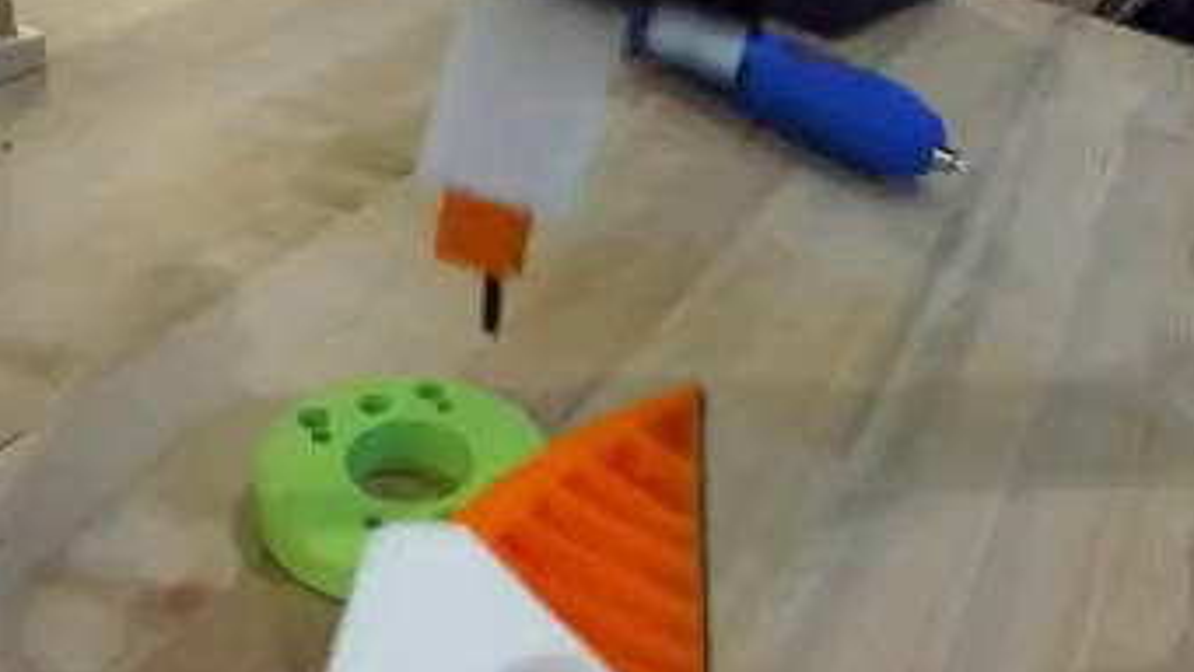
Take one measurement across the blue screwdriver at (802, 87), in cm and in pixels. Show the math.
Physical size ≈ 4.3 cm
Endpoints: (782, 134), (818, 54)
Size in pixels = √((818 − 782)² + (134 − 54)²) = 88 px
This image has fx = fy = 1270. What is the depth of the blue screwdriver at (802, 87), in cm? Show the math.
Distance from the camera = focal length × physical size ÷ size in pixels = 1270 × 4.3 ÷ 88 = 62.1 cm
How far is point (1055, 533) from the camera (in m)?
0.444
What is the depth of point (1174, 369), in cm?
54.7
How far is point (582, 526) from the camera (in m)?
0.177
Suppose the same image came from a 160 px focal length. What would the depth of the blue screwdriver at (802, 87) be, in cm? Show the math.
Distance from the camera = focal length × physical size ÷ size in pixels = 160 × 4.3 ÷ 88 = 7.8 cm
